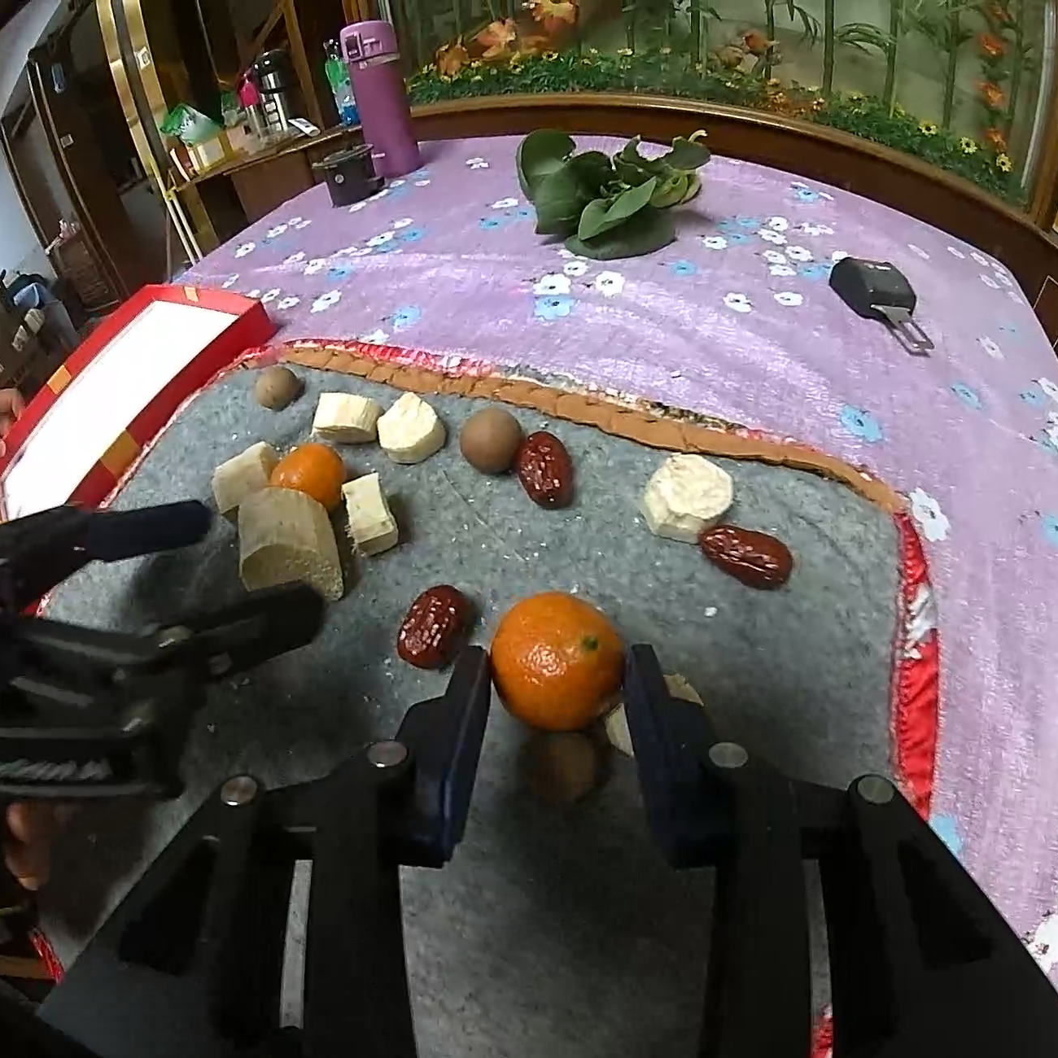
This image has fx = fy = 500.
Operator: Switching sharp focus from the orange at (x=557, y=652) to the brown round fruit at (x=493, y=435), should the focus distance move farther or nearer?
Robot: Farther
Operator: Suppose we store range-from-camera for the orange at (x=557, y=652) and the brown round fruit at (x=493, y=435). Which gets the minimum of the two ranges, the orange at (x=557, y=652) or the brown round fruit at (x=493, y=435)?
Robot: The orange
